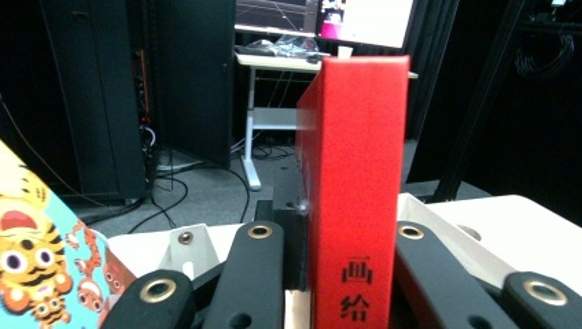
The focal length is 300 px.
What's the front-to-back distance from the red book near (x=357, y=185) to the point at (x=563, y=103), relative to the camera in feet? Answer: 3.9 ft.
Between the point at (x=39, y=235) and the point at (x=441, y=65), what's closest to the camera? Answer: The point at (x=39, y=235).
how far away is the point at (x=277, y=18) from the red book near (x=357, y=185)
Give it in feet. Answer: 7.1 ft.
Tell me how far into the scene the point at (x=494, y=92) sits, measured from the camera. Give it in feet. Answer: 4.8 ft.
